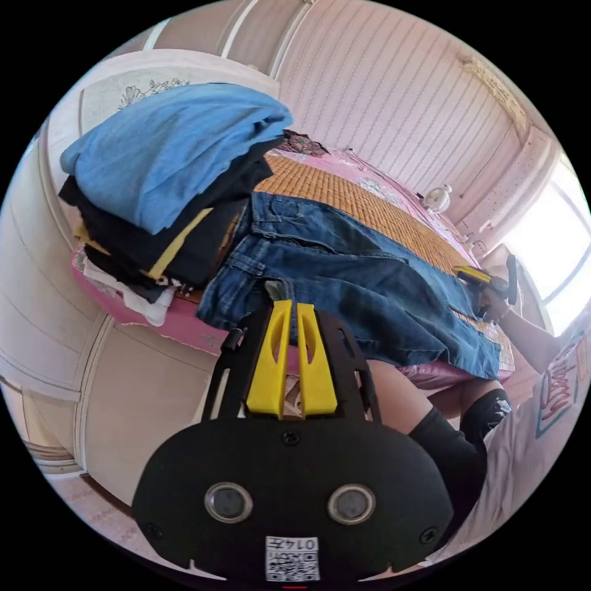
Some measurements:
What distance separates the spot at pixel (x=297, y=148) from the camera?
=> Around 816mm.
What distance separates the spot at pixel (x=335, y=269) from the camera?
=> Around 312mm.
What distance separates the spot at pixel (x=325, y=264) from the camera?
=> Around 311mm.
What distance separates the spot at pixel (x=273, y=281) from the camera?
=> Around 270mm.
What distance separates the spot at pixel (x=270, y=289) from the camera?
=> Around 265mm.
